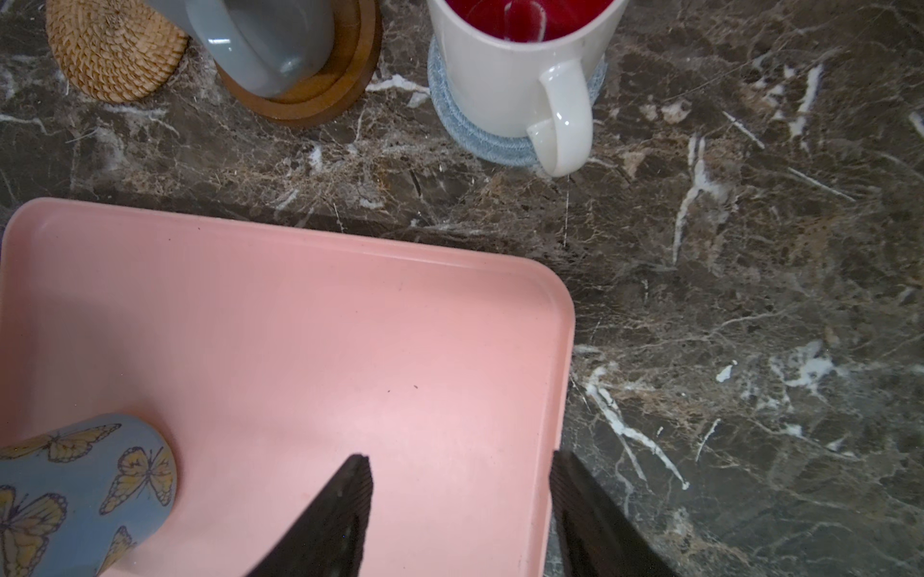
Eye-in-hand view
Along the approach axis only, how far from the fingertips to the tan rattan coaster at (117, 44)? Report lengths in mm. ~205 millimetres
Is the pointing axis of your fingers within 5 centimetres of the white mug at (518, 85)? no
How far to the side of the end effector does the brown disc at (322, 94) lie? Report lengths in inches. 3.3 inches to the left
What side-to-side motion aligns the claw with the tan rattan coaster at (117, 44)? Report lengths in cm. 23.0 centimetres to the left
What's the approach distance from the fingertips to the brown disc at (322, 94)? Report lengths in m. ~0.167 metres
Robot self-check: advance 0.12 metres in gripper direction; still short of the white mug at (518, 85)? no
